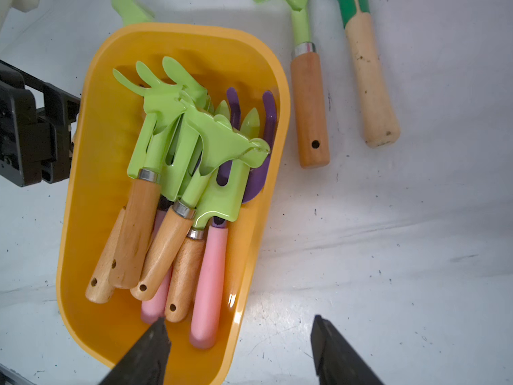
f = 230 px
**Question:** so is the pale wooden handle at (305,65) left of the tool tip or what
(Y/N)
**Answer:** N.

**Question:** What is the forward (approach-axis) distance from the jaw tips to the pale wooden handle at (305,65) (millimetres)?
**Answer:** 136

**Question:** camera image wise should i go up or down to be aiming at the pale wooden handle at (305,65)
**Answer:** up

